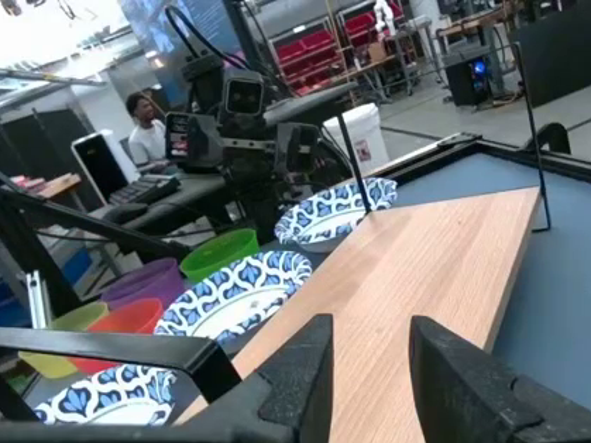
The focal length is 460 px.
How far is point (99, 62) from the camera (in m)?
4.639
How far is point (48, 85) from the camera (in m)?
4.560
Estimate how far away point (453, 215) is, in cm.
50.4
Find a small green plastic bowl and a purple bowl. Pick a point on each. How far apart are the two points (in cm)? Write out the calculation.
Small green plastic bowl: pixel (229, 247), depth ≈ 71.6 cm
Purple bowl: pixel (153, 281), depth ≈ 70.8 cm
Offset across the image ≈ 12.7 cm
Depth offset = 71.6 - 70.8 = 0.8 cm
Distance = sqrt(offset across the image^2 + depth offset^2) = sqrt(12.7^2 + 0.8^2) = 12.7 cm
